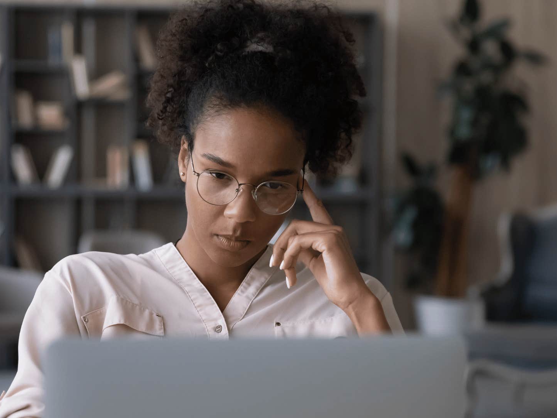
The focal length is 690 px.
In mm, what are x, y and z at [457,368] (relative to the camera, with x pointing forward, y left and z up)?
(564, -144, -129)

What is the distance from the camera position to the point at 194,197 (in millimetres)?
1135

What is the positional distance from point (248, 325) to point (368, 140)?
12.4ft

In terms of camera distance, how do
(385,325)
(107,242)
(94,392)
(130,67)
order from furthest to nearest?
(130,67), (107,242), (385,325), (94,392)

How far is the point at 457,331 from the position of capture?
4262 millimetres

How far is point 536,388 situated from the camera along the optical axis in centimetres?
428

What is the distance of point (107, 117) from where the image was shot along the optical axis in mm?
4772

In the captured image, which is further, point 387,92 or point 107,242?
point 387,92

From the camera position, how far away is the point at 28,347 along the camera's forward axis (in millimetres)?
1006

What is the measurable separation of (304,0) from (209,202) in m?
0.50

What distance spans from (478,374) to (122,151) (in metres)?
2.75

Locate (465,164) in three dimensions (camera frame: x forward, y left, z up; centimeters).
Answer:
(451, -121, 29)

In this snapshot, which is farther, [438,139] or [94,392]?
[438,139]

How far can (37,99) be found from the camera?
4711 millimetres

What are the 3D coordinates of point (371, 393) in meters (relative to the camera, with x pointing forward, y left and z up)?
(0.53, -0.07, -0.14)

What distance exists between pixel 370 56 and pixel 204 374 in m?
4.46

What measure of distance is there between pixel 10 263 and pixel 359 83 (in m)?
3.75

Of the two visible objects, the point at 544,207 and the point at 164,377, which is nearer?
the point at 164,377

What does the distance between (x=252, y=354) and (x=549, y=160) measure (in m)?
5.12

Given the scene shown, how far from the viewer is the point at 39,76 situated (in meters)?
4.71

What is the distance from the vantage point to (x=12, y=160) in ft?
14.8

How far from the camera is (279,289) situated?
1.23m

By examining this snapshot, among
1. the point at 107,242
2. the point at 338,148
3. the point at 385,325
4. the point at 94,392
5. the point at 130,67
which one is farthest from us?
the point at 130,67
